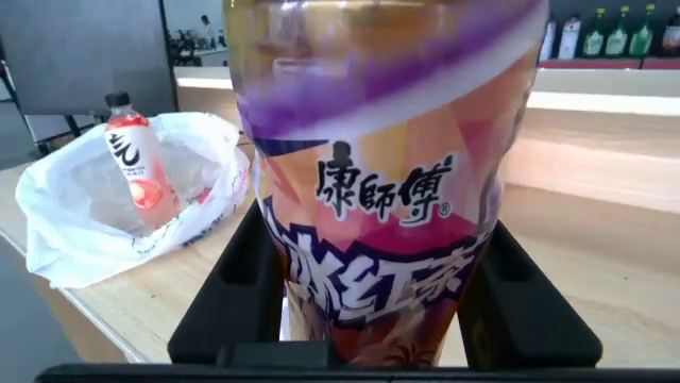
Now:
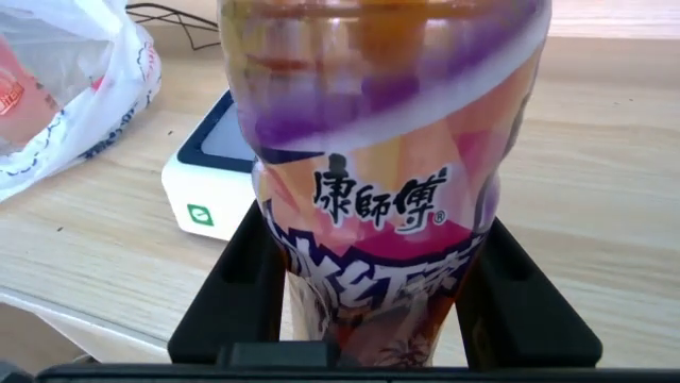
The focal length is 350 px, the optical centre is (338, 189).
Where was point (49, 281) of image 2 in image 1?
[135, 332]
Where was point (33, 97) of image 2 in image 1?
[167, 198]
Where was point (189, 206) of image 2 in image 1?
hidden
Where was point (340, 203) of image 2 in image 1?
moved
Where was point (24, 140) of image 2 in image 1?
[154, 225]
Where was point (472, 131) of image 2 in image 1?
on the gripper
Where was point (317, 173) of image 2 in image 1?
moved
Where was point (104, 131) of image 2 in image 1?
[199, 229]
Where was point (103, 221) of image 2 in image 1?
[178, 297]
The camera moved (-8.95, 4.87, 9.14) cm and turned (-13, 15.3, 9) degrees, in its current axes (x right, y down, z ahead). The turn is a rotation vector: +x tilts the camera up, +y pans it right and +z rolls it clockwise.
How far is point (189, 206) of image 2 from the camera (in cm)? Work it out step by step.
Match in image 1: hidden, so can't triangulate
Estimated depth ≈ 22.3 cm
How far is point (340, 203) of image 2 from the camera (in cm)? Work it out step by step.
Match in image 1: it moved, so can't triangulate
Estimated depth ≈ 6.7 cm
